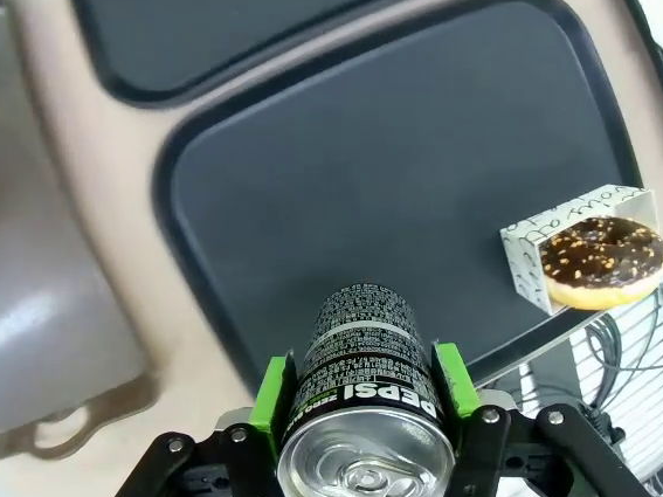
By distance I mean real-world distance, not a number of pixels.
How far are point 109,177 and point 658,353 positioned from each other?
726 mm

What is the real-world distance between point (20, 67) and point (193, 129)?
0.557 ft

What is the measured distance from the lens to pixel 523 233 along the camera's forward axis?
267 millimetres

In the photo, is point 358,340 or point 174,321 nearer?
point 358,340

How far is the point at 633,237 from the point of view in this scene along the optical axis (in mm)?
224

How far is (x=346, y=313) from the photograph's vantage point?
0.523 feet

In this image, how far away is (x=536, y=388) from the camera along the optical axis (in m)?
0.487

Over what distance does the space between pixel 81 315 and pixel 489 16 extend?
1.252 feet

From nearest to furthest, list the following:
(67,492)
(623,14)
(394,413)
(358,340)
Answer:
(394,413) < (358,340) < (623,14) < (67,492)

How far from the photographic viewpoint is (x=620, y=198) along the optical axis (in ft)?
0.830

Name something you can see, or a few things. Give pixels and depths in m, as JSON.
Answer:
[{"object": "can", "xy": [367, 407], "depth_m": 0.096}]

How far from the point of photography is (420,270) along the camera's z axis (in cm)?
29.7

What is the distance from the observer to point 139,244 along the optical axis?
286 millimetres

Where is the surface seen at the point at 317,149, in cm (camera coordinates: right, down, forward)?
(-0.9, -6.6, 27.7)

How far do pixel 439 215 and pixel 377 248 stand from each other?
0.162ft

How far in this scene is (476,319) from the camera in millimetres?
306

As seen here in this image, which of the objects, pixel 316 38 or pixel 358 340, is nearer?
pixel 358 340

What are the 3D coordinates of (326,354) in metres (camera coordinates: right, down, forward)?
(-0.002, 0.033, 0.129)
